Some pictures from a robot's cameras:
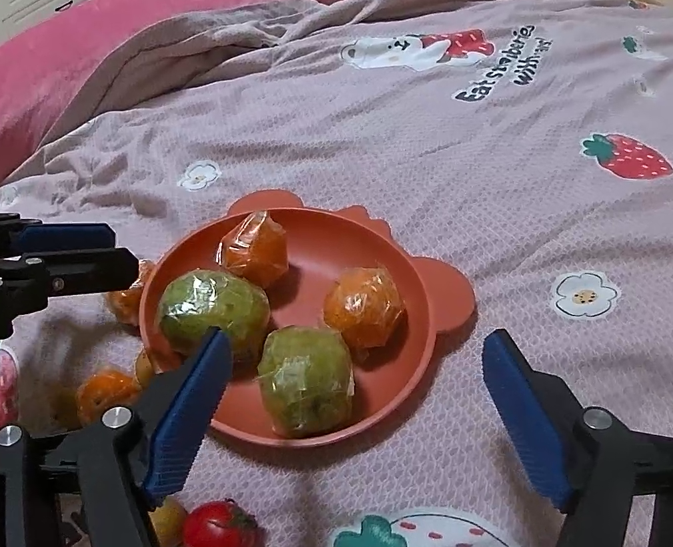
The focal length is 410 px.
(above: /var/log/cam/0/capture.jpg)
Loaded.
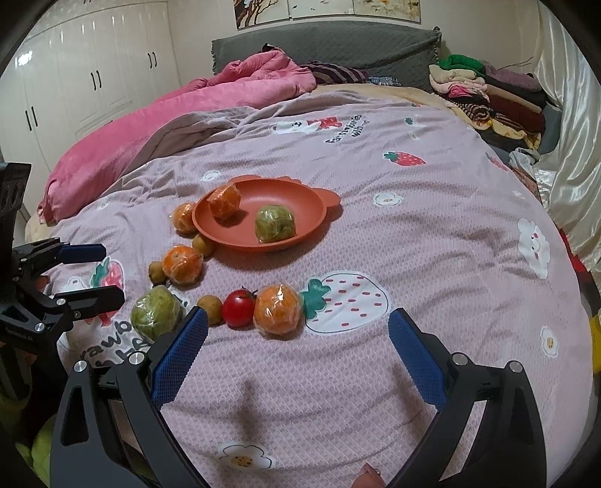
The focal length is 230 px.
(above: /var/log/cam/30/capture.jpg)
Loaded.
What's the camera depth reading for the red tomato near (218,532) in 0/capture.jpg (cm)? 13.4
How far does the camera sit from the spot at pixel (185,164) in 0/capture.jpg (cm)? 30.3
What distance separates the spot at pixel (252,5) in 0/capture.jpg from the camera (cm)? 46.3
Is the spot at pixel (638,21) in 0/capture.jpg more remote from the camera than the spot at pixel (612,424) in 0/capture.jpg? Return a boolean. True
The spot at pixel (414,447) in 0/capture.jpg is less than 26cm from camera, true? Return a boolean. True
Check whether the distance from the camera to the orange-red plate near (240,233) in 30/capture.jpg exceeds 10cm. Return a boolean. True
